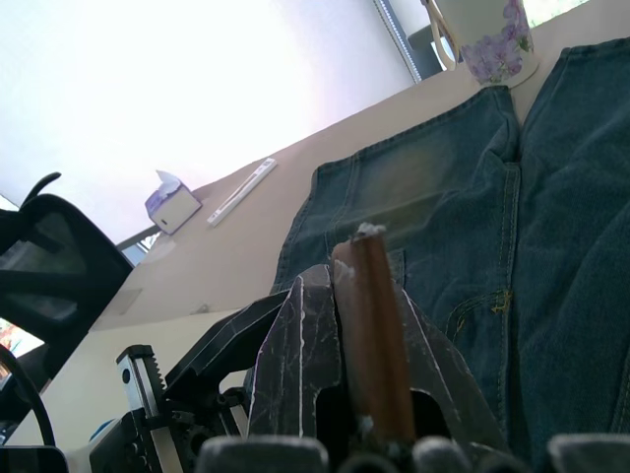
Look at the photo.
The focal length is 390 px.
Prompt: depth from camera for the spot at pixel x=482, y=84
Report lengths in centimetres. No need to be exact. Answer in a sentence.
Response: The spot at pixel x=482, y=84 appears at a camera distance of 45 centimetres.

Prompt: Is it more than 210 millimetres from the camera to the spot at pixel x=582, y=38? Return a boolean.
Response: True

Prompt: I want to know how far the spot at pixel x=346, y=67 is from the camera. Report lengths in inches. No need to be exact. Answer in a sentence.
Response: The estimated depth of the spot at pixel x=346, y=67 from the camera is 33 inches.

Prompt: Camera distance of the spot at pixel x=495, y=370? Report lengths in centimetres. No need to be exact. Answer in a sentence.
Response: From the lens, the spot at pixel x=495, y=370 is about 21 centimetres away.

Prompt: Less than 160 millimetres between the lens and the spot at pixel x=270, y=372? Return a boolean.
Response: True

